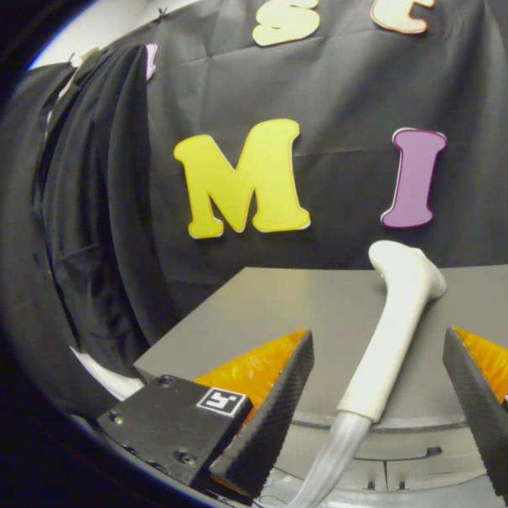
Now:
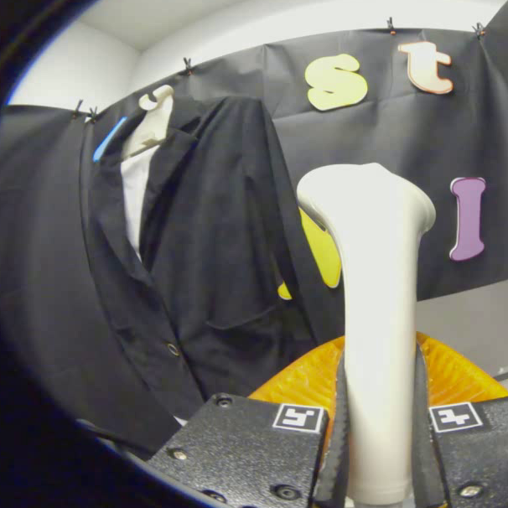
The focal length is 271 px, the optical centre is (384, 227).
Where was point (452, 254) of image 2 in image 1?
[384, 217]
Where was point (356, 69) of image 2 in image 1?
[313, 6]
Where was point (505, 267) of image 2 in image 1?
[456, 247]
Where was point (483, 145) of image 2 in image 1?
[453, 98]
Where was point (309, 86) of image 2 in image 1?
[257, 23]
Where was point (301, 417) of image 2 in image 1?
on the gripper
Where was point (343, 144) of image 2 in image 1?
[275, 79]
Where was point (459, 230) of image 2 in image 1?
[398, 190]
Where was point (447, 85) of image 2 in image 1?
[419, 25]
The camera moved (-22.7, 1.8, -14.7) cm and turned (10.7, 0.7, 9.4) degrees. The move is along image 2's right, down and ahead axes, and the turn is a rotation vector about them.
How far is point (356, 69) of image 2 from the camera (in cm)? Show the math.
In image 1: (313, 6)
Lens distortion: too large to triangulate
Depth ~ 77.6 cm
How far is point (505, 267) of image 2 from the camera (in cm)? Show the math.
In image 1: (456, 247)
Lens distortion: too large to triangulate
Depth ~ 88.8 cm
